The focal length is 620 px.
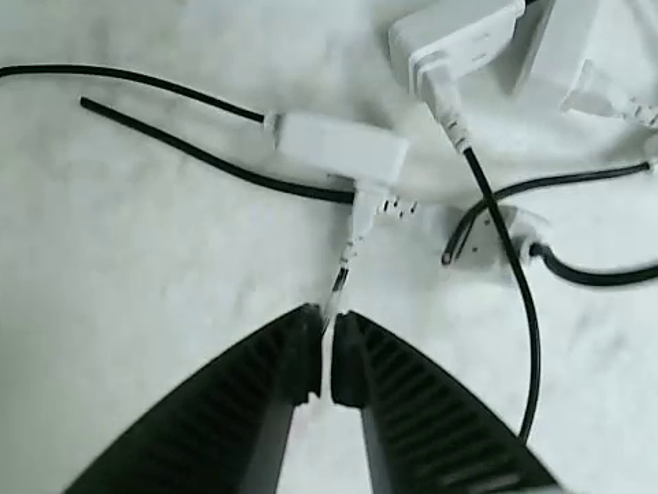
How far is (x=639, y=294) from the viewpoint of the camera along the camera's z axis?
265 mm

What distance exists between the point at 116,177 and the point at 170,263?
0.135 feet

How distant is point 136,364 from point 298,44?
14.9 centimetres

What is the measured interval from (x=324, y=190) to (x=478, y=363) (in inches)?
3.91

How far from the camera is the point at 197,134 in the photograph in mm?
260

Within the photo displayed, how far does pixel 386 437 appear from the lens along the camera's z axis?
3.81 inches

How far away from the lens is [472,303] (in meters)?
0.263

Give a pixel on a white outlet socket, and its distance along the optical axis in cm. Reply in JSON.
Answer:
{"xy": [324, 141], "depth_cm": 24.2}

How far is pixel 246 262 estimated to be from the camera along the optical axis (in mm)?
261

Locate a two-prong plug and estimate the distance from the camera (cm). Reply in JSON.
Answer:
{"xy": [376, 203], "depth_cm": 25.1}

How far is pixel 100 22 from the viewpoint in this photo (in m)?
0.258

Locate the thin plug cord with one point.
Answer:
[349,256]

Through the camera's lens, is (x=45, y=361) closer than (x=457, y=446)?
No

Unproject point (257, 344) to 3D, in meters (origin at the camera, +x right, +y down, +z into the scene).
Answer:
(-0.014, 0.019, 0.121)

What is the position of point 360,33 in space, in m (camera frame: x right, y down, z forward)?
(0.013, -0.090, 0.261)

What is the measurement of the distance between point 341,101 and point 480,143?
6.2cm

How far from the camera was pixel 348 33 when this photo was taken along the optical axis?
26.1cm

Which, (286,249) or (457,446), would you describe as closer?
(457,446)

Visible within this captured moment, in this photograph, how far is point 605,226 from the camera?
0.264 meters
